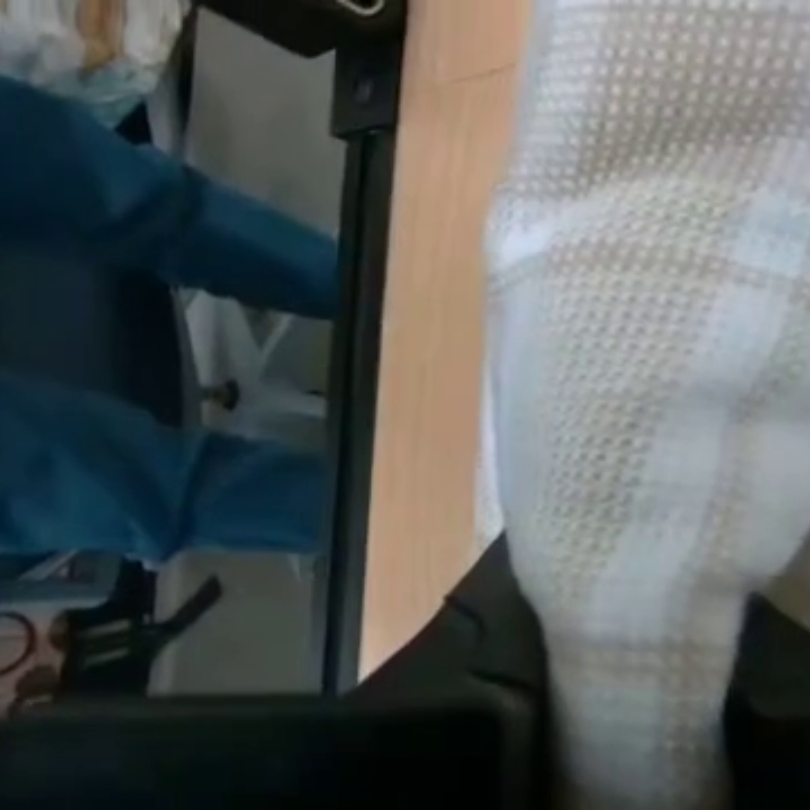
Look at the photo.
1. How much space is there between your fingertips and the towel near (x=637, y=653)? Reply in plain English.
1.6 in, roughly.
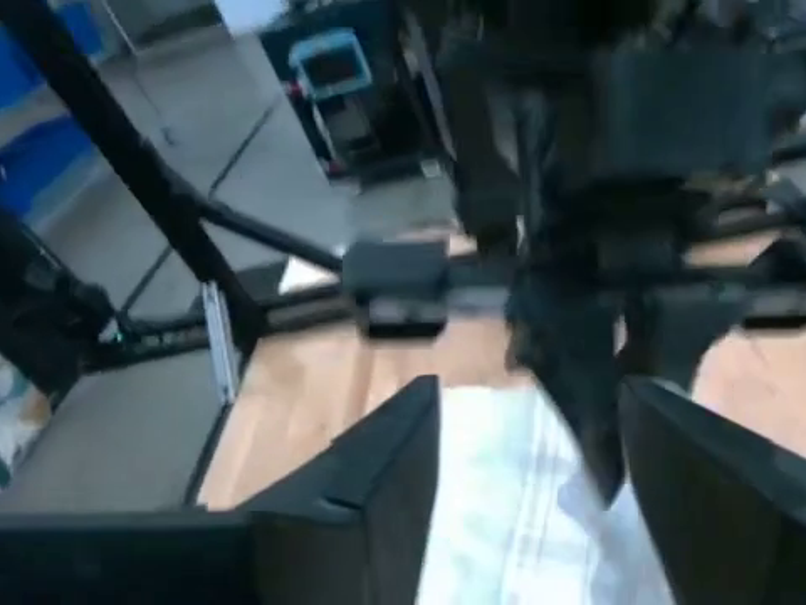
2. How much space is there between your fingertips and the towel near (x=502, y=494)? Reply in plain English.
16.4 in, roughly.
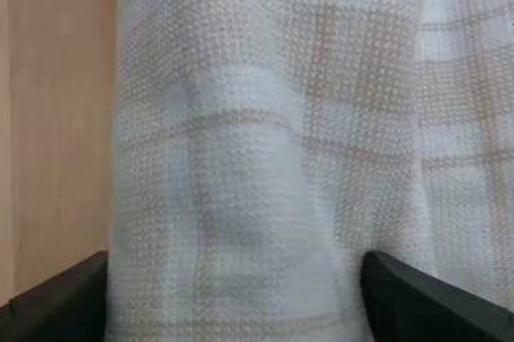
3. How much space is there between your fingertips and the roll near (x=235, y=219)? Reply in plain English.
1.0 in, roughly.
